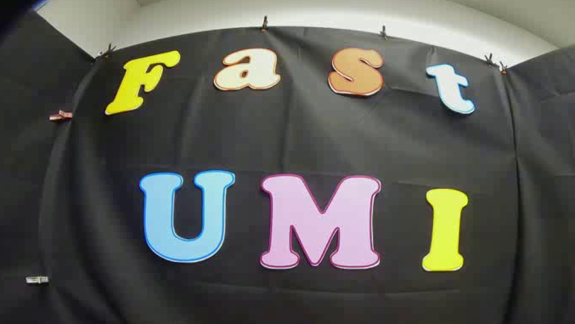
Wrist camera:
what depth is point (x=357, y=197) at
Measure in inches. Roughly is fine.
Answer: approximately 33 in
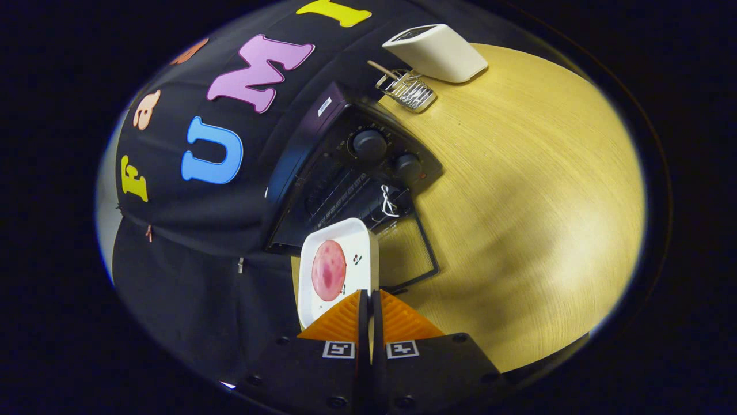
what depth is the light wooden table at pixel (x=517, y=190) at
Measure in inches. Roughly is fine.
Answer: approximately 8 in
